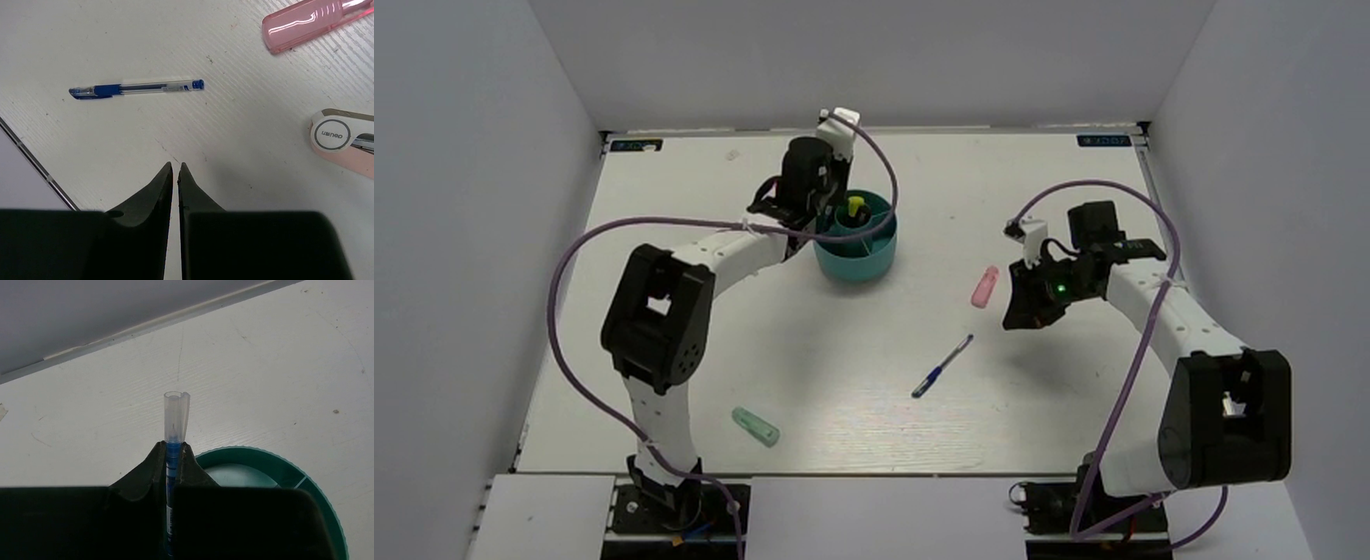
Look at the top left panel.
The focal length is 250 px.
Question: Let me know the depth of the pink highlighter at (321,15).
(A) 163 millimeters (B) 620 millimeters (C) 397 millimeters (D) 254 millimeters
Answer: A

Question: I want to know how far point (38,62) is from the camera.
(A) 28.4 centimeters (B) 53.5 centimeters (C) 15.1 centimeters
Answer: A

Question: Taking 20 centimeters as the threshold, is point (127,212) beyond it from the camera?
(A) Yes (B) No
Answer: B

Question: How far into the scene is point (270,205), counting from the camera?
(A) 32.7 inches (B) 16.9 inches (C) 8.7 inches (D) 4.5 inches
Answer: C

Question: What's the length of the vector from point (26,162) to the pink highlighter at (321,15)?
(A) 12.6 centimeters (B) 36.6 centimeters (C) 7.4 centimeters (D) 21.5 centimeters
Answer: B

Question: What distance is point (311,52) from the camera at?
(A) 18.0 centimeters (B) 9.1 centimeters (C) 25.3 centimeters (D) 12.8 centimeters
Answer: A

